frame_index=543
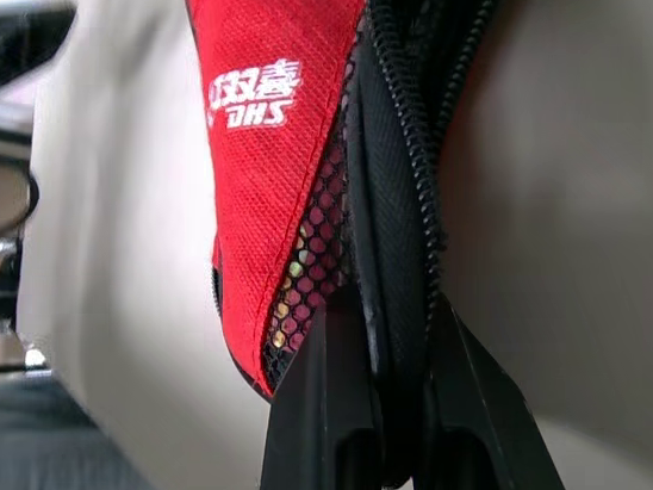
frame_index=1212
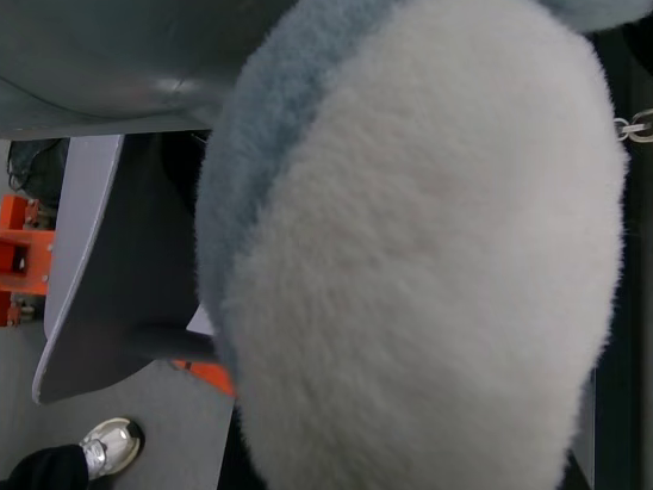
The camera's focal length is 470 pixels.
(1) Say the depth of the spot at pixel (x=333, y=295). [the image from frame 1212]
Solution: 56 mm.
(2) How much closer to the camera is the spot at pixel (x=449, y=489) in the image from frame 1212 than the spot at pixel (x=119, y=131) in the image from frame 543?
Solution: 253 mm.
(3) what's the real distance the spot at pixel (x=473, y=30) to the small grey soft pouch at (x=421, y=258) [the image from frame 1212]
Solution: 30 mm.
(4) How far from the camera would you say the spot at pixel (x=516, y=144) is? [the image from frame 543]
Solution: 103 mm.
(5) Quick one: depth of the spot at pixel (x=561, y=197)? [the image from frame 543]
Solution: 96 mm.
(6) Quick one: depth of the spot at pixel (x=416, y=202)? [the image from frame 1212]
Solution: 56 mm.
